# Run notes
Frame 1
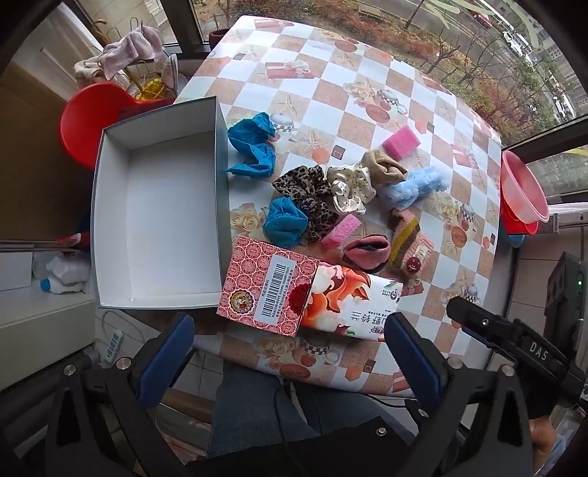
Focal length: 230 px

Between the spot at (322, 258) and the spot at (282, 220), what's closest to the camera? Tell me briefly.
The spot at (282, 220), by the look of it.

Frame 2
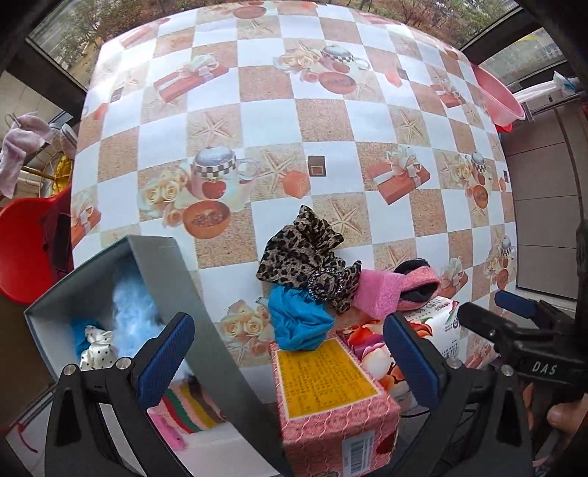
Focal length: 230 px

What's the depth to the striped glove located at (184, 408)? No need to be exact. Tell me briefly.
Approximately 21 cm.

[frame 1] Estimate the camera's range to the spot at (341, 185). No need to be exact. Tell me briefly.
Depth: 31 cm.

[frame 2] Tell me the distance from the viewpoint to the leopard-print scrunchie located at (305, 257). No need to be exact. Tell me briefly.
Maybe 20 cm.

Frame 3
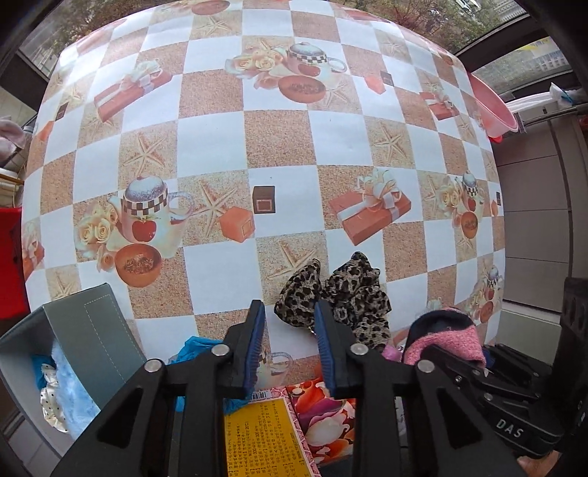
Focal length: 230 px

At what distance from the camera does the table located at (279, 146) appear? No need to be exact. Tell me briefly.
The depth is 20 cm.

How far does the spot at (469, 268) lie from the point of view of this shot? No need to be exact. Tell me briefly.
I'd estimate 26 cm.

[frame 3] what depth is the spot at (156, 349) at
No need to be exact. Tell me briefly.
The spot at (156, 349) sits about 18 cm away.

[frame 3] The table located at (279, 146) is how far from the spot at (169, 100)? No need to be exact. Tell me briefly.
approx 13 cm

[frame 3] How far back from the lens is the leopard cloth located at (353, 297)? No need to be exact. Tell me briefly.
The depth is 19 cm.

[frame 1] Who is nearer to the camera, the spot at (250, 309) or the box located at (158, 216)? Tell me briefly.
The spot at (250, 309) is closer to the camera.

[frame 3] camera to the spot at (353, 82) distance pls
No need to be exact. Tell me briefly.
Around 21 cm.

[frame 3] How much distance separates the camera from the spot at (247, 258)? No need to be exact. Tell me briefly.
Roughly 20 cm from the viewpoint.

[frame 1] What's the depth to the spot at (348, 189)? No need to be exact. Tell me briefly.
Close to 32 cm.

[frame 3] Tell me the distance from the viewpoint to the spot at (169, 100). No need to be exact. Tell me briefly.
Close to 17 cm.

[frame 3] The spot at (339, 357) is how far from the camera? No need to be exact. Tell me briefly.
Depth: 8 cm.

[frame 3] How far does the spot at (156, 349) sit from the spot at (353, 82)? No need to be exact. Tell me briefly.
Roughly 37 cm in a straight line.

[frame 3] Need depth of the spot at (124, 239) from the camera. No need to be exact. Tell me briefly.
Maybe 17 cm.

